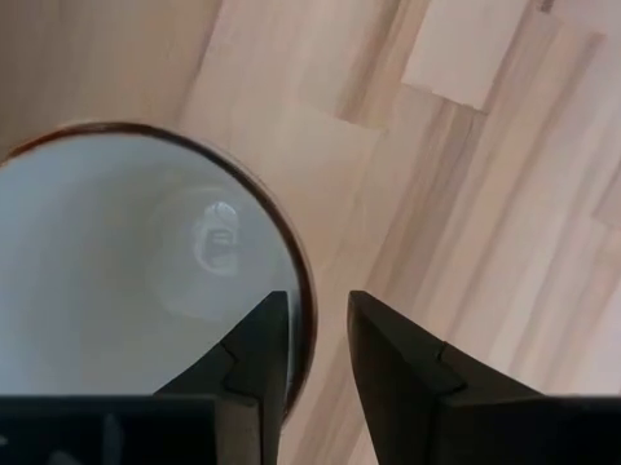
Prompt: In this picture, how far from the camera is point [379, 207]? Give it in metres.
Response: 0.214 m

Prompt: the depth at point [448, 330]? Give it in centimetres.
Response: 22.0 cm

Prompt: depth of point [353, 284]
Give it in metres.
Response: 0.217 m

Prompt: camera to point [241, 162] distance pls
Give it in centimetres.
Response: 21.0 cm

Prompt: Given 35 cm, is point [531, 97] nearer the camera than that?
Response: yes

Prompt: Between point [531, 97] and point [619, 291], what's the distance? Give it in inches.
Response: 4.3 in

